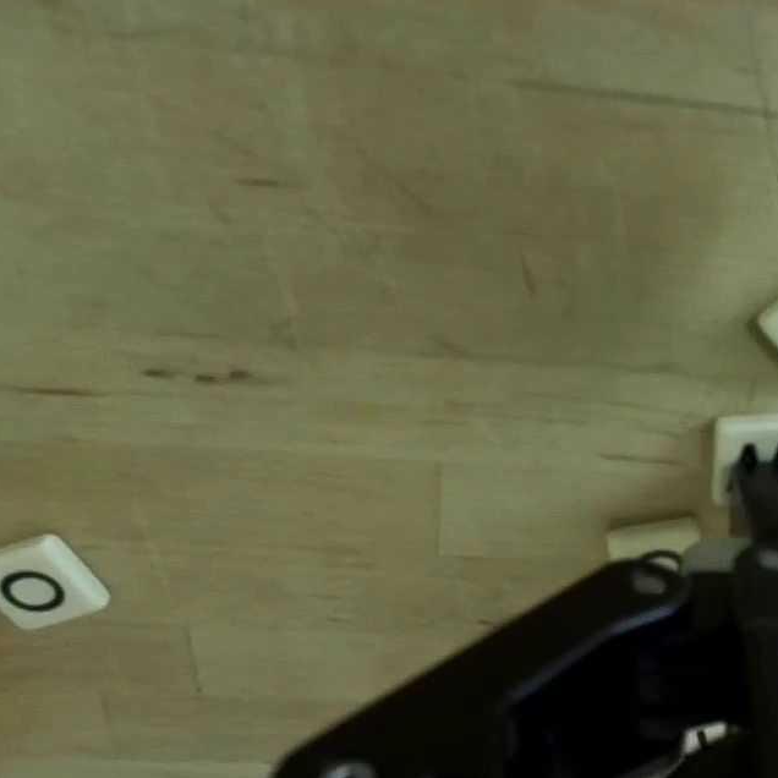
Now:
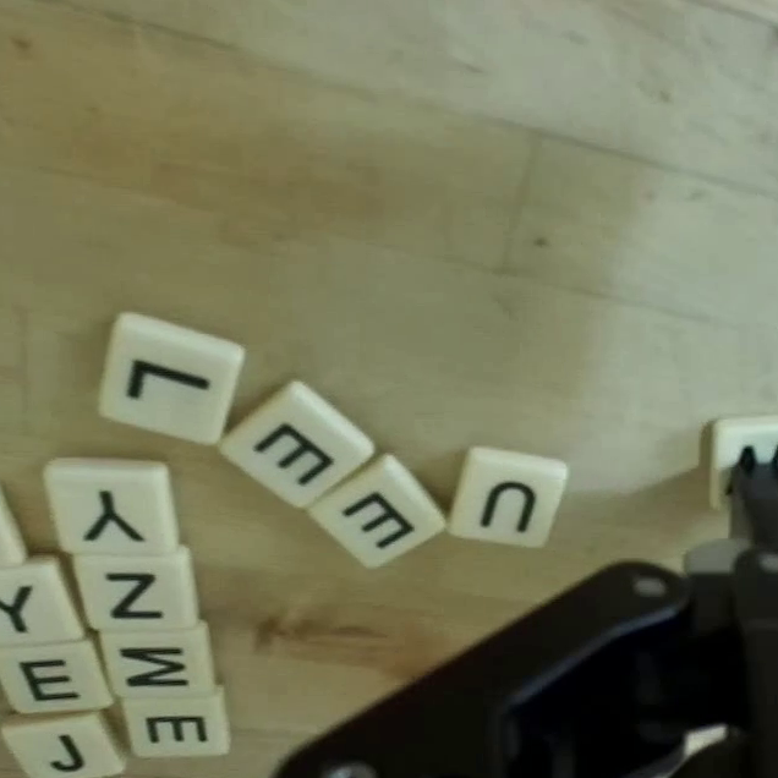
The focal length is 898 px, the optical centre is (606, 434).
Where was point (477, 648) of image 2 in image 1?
on the gripper
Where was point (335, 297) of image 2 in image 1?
out of view
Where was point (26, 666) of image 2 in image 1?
hidden
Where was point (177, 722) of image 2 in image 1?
out of view
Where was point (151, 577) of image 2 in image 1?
out of view
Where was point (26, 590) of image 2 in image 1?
hidden
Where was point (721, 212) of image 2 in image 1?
out of view
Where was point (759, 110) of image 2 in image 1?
out of view
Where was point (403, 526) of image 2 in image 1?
out of view
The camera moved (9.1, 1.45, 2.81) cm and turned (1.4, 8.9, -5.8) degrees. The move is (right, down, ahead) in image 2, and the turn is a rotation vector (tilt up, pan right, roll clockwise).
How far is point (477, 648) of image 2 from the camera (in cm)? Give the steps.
Same point in image 1: it moves with the camera, so can't triangulate
Estimated depth: about 10.7 cm
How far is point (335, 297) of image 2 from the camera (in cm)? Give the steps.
Same point in image 1: out of view, so can't triangulate
Estimated depth: about 14.3 cm
